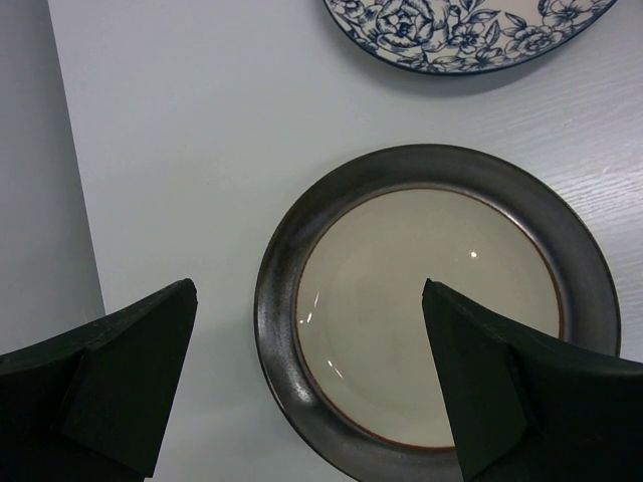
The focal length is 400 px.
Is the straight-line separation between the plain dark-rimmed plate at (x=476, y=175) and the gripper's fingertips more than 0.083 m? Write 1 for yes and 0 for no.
1
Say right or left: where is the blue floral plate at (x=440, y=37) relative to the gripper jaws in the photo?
right
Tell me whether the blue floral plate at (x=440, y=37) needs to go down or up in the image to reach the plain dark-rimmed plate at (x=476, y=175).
down
